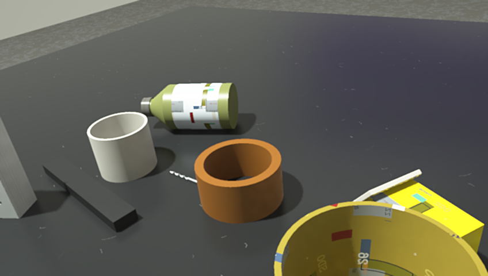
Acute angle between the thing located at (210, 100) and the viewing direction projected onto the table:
76°
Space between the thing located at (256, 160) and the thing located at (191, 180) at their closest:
0.6 centimetres
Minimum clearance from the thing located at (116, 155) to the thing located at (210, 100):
4.6 centimetres
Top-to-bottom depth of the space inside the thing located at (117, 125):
5.9 centimetres
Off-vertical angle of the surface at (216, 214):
0°
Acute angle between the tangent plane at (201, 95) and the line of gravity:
53°
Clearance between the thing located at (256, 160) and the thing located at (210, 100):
9.3 centimetres
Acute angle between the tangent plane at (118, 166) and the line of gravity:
0°
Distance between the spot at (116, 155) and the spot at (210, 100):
15.4 centimetres
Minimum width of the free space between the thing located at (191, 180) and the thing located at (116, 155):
2.9 centimetres
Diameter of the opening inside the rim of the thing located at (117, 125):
7.0 centimetres
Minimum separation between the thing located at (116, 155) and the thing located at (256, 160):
9.0 centimetres
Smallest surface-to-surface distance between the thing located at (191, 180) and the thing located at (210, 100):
9.6 centimetres
